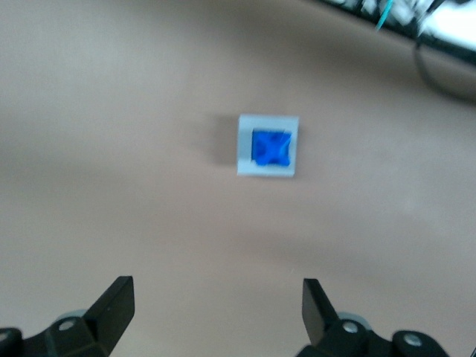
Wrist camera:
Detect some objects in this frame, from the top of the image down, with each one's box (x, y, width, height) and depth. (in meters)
- light blue square block: [237, 114, 62, 63], 0.447 m
- blue plastic piece: [251, 130, 40, 37], 0.440 m

